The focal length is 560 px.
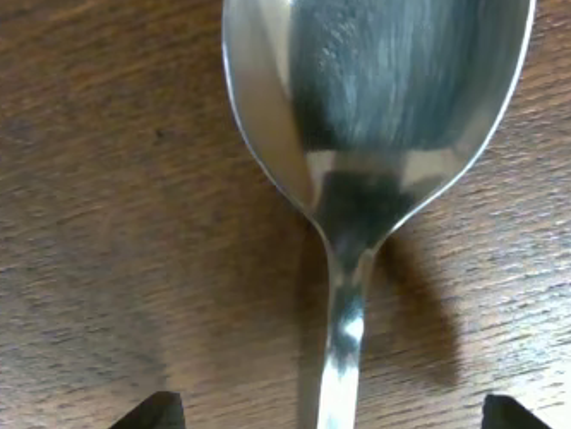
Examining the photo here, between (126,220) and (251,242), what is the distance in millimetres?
21

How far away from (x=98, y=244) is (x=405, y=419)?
6.5 cm

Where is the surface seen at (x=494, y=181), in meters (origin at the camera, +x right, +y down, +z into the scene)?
(0.035, -0.006, 0.090)

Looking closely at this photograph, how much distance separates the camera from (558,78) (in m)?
0.085

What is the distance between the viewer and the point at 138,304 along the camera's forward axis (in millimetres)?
100

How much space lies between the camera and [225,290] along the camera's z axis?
0.323 ft

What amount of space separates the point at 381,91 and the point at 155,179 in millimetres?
40

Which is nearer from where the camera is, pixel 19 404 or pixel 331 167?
pixel 331 167

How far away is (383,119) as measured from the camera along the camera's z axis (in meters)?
0.076

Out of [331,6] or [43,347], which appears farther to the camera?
[43,347]

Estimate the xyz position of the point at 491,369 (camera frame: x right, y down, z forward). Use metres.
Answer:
(0.039, 0.029, 0.101)

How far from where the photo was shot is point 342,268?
0.300 feet

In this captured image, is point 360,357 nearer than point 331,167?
No

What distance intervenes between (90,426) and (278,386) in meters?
0.037

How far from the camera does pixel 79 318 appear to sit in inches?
3.99

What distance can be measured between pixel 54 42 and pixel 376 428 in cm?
8.8

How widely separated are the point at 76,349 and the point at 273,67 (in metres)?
0.064

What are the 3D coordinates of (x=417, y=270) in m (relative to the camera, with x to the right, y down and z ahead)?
(0.023, 0.010, 0.096)

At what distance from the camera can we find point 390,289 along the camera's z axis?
0.318ft

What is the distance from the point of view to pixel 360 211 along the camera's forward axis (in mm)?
82

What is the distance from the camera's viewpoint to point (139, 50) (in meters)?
0.086
